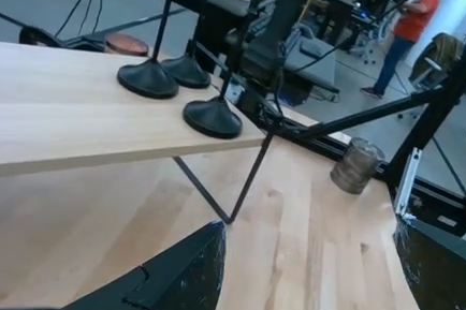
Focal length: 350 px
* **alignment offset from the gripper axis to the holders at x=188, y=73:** 12.4 cm to the left, 2.1 cm up
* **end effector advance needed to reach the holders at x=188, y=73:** 36.2 cm
